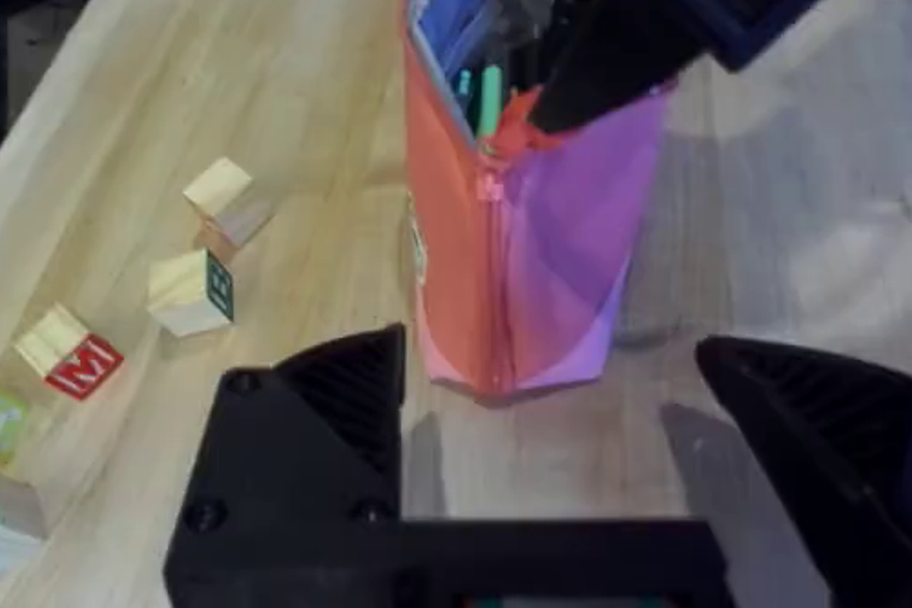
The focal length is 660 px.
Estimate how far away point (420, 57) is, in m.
0.25
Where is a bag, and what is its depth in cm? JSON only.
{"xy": [528, 196], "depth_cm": 22.9}
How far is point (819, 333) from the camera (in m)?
0.27
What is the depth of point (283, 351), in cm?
32.2
